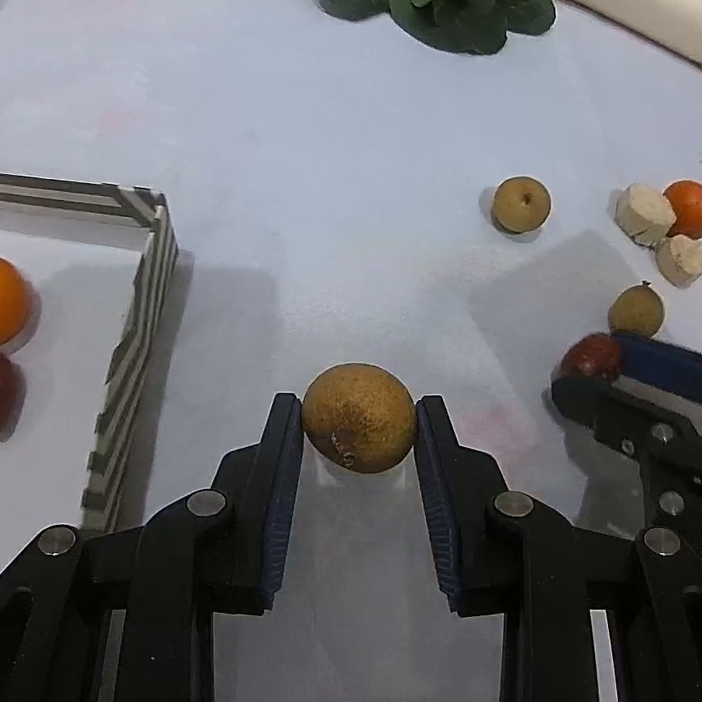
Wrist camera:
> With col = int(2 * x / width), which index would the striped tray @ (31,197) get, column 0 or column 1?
column 0
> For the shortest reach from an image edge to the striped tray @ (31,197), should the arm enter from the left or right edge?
left
